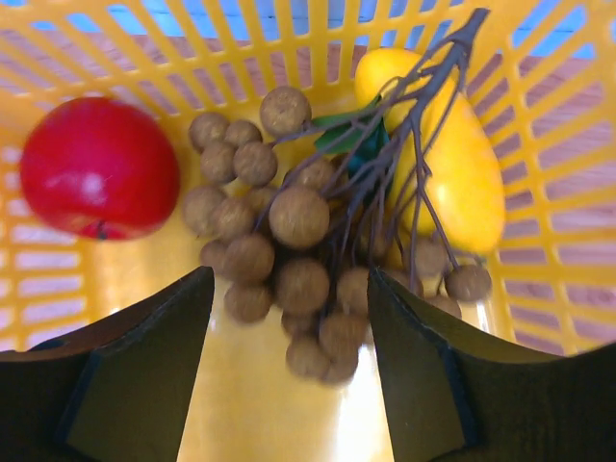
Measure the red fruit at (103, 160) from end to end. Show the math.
Real span ≈ 7.3 cm
Edge pixels: (85, 235), (118, 101)
Apparent span = √((118 − 85)² + (235 − 101)²) = 138 px
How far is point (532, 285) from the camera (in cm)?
18.8
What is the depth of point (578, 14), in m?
0.136
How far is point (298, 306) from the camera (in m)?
0.163
